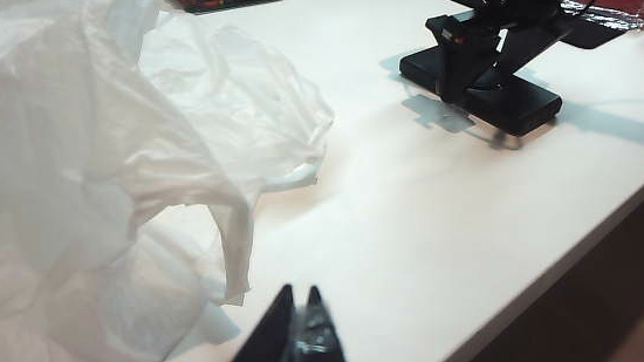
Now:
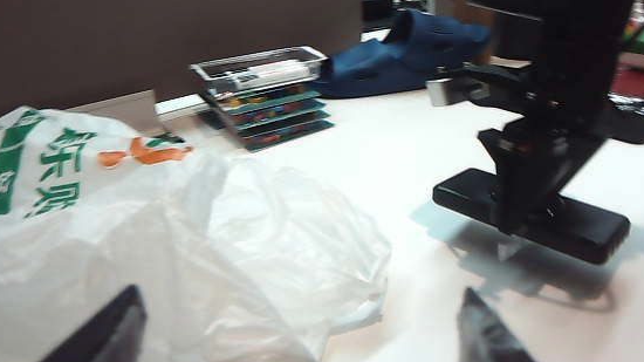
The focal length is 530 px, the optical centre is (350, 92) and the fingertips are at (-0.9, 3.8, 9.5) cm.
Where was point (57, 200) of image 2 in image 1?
out of view
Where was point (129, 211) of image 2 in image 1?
[41, 27]
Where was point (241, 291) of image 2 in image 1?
[170, 124]
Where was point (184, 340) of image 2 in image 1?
[100, 169]
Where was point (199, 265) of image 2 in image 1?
[122, 90]
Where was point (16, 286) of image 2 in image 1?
out of view
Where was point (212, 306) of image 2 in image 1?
[135, 136]
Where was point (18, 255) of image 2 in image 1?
out of view
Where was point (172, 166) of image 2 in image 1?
out of view
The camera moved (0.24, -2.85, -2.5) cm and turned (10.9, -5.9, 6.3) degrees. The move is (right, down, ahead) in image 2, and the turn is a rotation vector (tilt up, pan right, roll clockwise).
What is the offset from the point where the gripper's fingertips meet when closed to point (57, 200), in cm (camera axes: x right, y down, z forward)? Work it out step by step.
In image 1: out of view, so can't triangulate
Depth by eye: about 30.6 cm
Right of the camera = (x - centre x) * depth / focal length = (57 - 350) * 30.6 / 530 = -16.9 cm
Down from the camera = (y - centre y) * depth / focal length = (200 - 92) * 30.6 / 530 = 6.2 cm
Offset = (right, down, depth) - fingertips = (-16.9, 6.2, 30.6) - (-0.9, 3.8, 9.5) = (-16.0, 2.4, 21.1) cm
Between the fingers? no
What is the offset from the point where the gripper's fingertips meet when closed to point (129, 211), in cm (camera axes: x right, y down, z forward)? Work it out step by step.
In image 1: (41, 27)
Lens distortion: small
With the camera's turn undone = (41, 27) rotated by (-10.9, 5.9, -6.3) degrees = (111, 158)
Shift in y = 158 - 211 = -53 px
Pixels from centre = 158 - 92 = 66 px
Depth = (focal length * move down - pixels from centre * move ahead) / shift = (530 * (-2.85) - 66 * (-2.5)) / (-53) = (-1510.5 - (-165)) / (-53) = -1345.5 / (-53) = 25.4 cm
Right of the camera = (x - centre x) * depth / focal length = (129 - 350) * 25.4 / 530 = -10.6 cm
Down from the camera = (y - centre y) * depth / focal length = (211 - 92) * 25.4 / 530 = 5.7 cm
Offset = (right, down, depth) - fingertips = (-10.6, 5.7, 25.4) - (-0.9, 3.8, 9.5) = (-9.7, 1.9, 15.9) cm
Between the fingers? no
